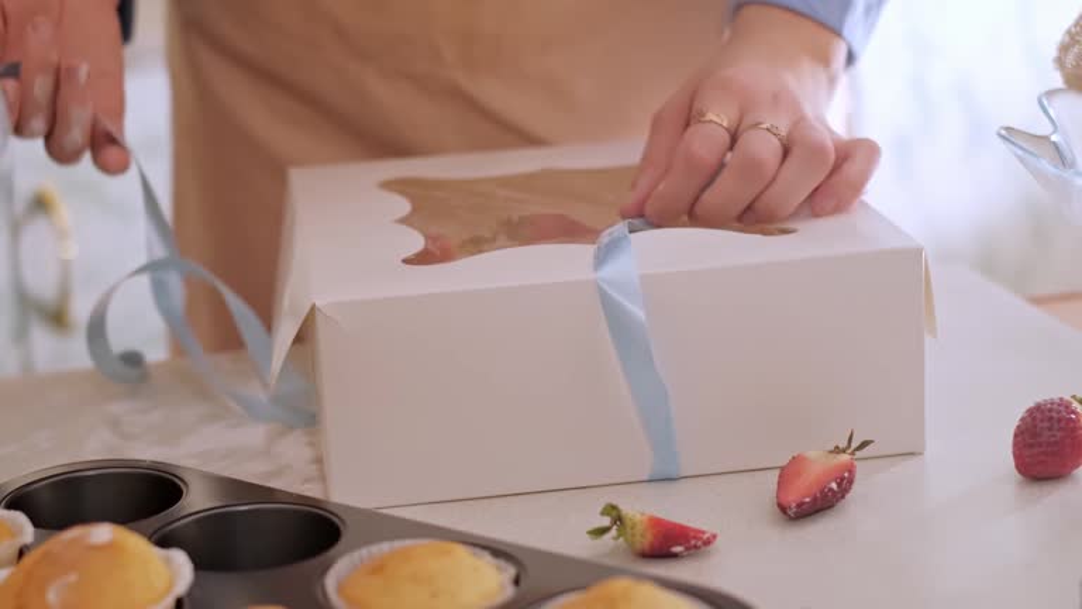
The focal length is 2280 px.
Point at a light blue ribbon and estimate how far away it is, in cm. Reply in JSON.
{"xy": [297, 392], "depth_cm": 99.9}
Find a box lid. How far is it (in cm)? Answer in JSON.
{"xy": [374, 233], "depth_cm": 95.2}
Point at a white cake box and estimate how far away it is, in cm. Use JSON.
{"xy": [555, 358], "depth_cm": 88.3}
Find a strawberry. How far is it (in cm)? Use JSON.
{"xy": [651, 533], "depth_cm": 82.1}
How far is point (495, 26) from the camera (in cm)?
117.7
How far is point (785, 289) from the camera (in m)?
0.88
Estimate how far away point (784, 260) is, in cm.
88.1
